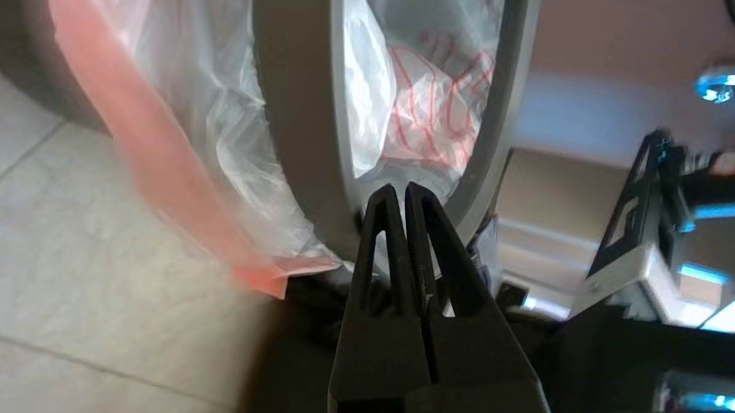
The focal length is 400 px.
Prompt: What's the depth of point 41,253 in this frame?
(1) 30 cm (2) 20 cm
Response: (1)

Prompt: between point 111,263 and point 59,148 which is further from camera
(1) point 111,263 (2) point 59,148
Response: (1)

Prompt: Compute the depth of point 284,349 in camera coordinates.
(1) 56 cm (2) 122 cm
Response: (1)

